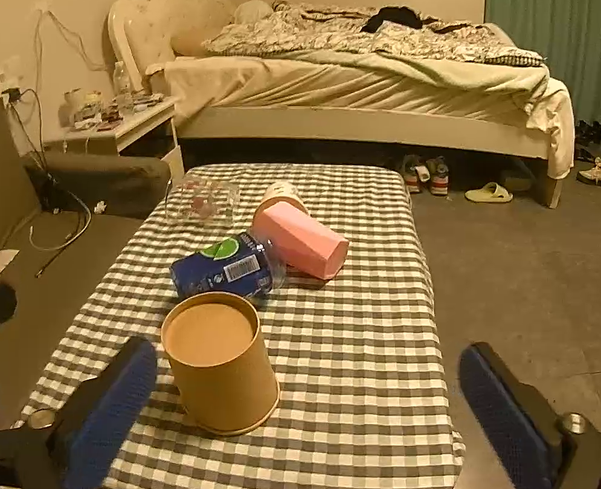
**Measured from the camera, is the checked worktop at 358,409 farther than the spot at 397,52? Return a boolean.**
False

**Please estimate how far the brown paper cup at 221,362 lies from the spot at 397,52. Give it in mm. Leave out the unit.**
1504

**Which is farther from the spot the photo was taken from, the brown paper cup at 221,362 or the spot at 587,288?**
spot at 587,288

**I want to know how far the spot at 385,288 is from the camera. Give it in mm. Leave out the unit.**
406

